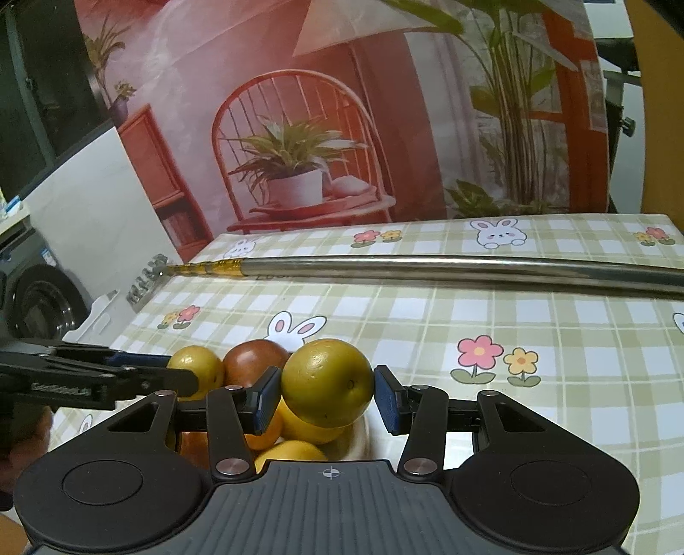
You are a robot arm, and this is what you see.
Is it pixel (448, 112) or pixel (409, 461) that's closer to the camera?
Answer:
Pixel (409, 461).
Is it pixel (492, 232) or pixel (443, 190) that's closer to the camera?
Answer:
Pixel (492, 232).
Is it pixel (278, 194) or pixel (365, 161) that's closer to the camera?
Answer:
Pixel (365, 161).
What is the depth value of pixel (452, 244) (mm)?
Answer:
About 423 mm.
